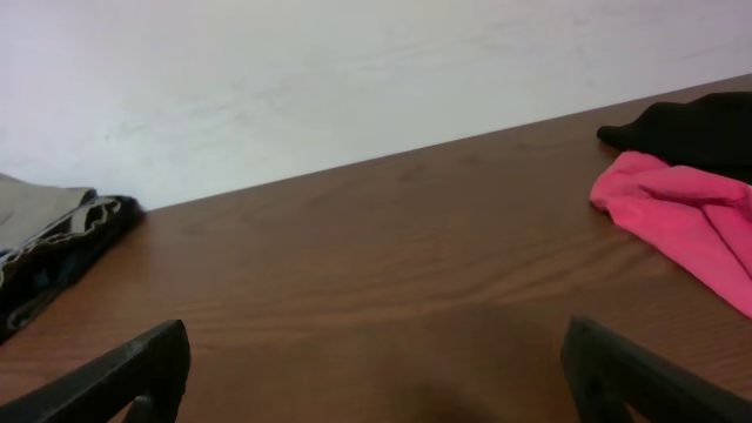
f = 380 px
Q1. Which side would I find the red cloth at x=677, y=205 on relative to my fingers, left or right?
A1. Right.

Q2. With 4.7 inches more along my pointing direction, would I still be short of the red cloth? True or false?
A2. True.

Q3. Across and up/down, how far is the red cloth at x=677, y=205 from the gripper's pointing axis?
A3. Right by 10.6 inches, down by 2.5 inches.

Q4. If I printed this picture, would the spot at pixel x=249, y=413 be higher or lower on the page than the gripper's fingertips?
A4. Lower.

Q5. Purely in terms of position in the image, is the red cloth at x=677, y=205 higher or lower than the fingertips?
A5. Higher.

